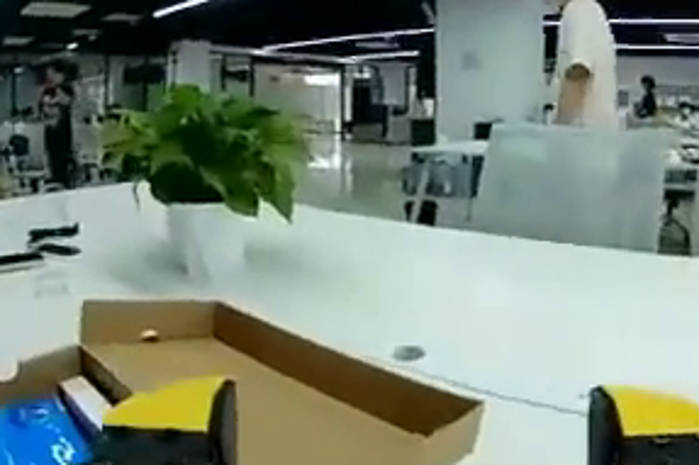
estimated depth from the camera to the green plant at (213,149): 31.9 inches
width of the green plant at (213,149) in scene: 7.3 inches
